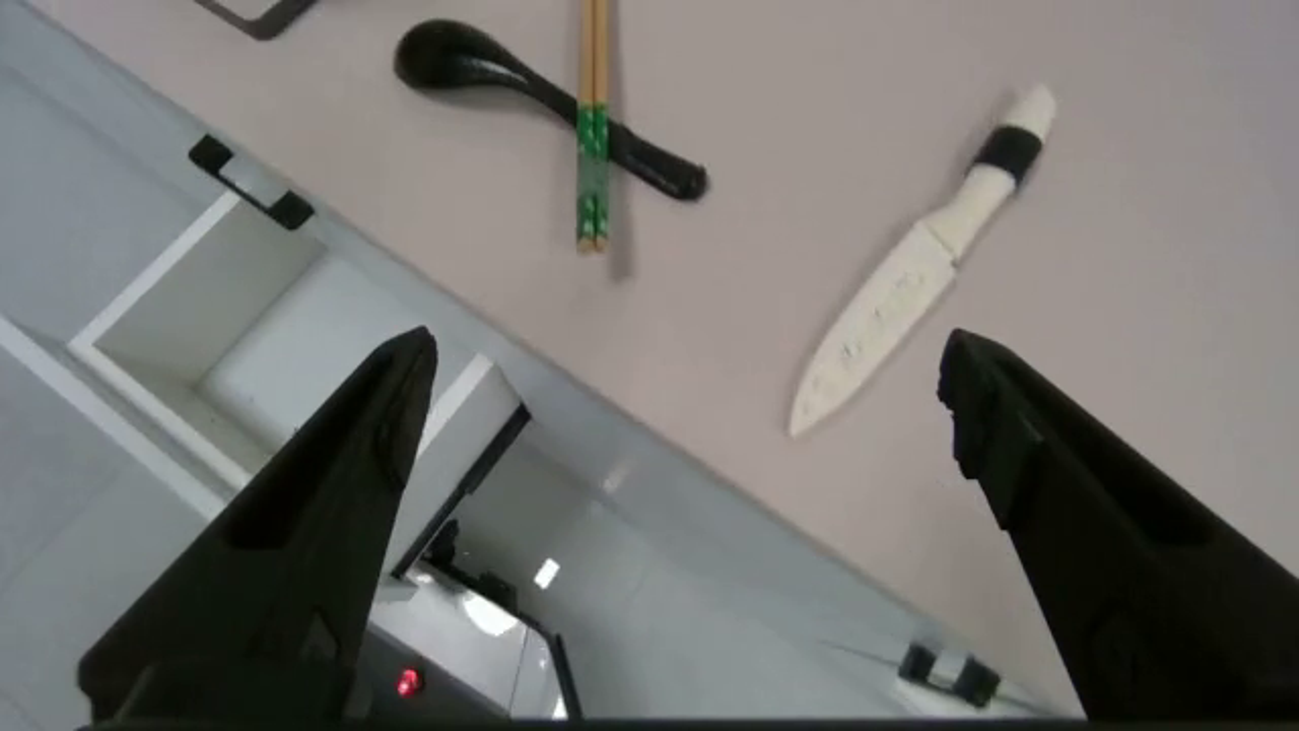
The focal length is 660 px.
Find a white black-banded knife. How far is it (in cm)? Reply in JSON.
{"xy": [914, 277], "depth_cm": 28.0}
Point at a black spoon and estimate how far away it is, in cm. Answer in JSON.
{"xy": [453, 57], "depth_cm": 30.5}
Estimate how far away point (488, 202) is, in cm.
30.7
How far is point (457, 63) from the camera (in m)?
0.305
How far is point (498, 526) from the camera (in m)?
1.023
